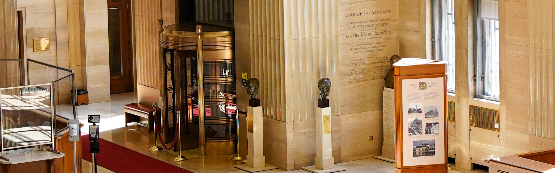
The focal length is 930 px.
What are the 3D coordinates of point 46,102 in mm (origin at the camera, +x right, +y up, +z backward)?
(-3035, -209, -12304)

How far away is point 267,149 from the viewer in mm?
14073

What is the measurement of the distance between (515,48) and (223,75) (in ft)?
15.5

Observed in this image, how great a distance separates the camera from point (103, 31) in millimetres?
20078

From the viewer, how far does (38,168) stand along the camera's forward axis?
12242 mm

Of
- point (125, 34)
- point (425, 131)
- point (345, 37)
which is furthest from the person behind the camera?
point (125, 34)

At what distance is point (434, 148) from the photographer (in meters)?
11.7

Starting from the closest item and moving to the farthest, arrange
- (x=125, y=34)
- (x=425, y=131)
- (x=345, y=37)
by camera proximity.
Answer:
(x=425, y=131) < (x=345, y=37) < (x=125, y=34)

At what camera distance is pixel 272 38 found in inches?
537

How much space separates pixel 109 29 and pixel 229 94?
22.6 feet

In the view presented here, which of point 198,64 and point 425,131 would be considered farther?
point 198,64

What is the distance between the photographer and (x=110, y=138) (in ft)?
53.8

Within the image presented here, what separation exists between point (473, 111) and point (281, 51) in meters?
2.90

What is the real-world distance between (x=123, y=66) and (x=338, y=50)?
860cm

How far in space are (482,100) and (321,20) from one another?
259 cm

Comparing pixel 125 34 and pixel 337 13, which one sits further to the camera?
pixel 125 34

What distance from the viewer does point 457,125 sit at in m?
13.6

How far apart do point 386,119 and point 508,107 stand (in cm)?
231

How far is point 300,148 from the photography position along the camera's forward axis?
13.8 metres

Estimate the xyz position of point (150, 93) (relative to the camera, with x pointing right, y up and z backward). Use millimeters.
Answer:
(-2354, -123, -17372)

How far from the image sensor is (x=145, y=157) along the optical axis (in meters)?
14.7

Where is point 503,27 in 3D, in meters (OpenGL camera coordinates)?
(3.07, 0.79, -12.56)
